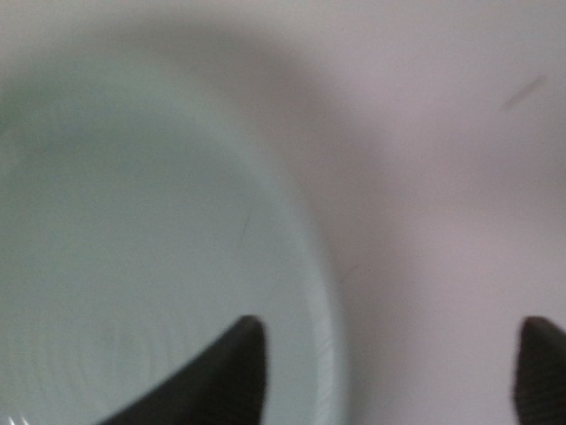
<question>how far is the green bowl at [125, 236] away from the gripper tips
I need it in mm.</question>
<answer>132</answer>
